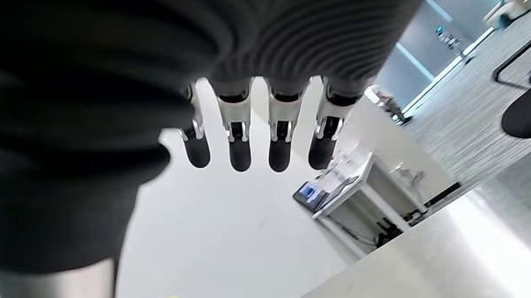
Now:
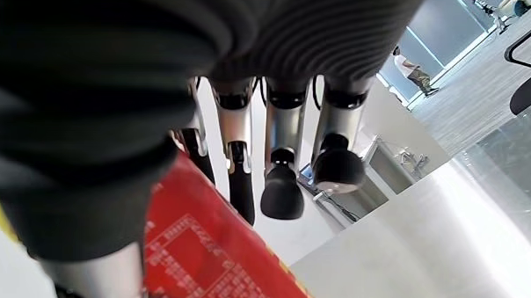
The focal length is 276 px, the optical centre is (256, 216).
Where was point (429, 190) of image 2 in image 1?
[427, 239]
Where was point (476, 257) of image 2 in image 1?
out of view
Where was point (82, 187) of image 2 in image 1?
on the gripper
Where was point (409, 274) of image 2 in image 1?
out of view
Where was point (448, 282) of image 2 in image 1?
out of view
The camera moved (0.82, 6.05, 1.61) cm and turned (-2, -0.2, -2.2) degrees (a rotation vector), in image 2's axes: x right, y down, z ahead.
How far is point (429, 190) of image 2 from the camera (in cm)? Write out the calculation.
In image 1: (427, 239)
Lens distortion: small
Corrected for the turn = (427, 239) rotated by (2, 0.2, 2.2) degrees = (427, 236)
Shift in y = 236 − 190 = 46 px
Pixels from centre = 236 − 216 = 20 px
Depth = (focal length × move down − pixels from centre × move ahead) / shift = (276 × 6.05 − 20 × 1.61) / 46 = (1669.8 − 32.2) / 46 = 1637.6 / 46 = 35.6 cm
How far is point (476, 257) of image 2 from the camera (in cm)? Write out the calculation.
In image 1: out of view, so can't triangulate
Depth by eye ≈ 21.1 cm
